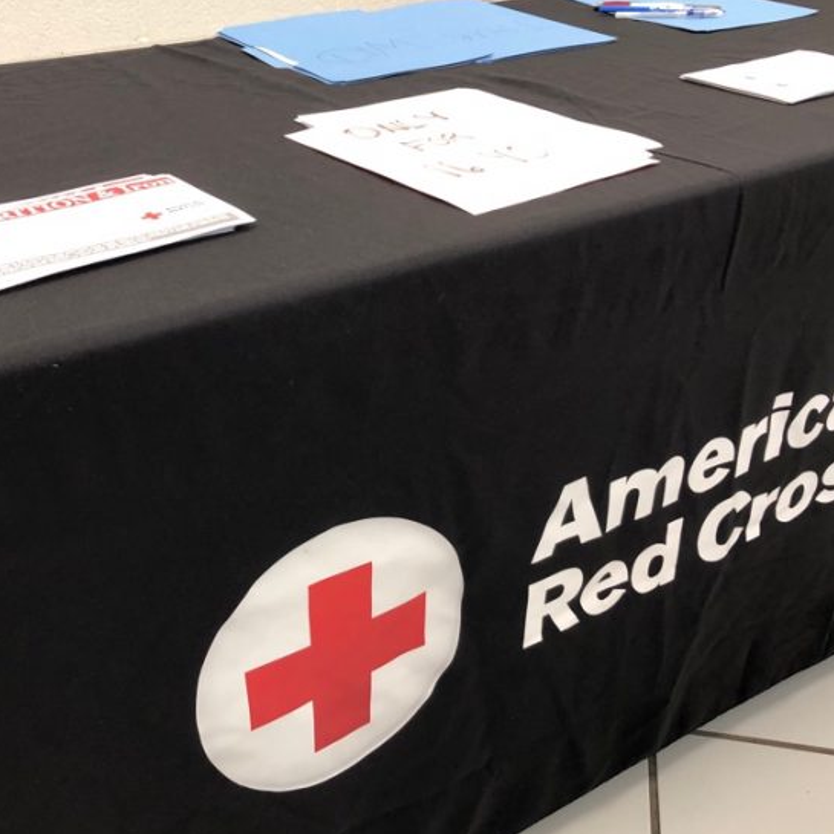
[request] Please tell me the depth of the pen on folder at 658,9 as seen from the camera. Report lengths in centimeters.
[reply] 168.0 centimeters.
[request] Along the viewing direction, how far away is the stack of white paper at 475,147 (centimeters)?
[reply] 125.1 centimeters.
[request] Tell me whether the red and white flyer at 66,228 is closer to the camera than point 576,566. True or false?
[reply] True.
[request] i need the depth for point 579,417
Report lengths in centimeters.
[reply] 122.9 centimeters.
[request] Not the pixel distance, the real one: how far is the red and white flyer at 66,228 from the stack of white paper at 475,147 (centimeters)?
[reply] 35.4 centimeters.
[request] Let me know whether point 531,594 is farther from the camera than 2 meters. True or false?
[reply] False.
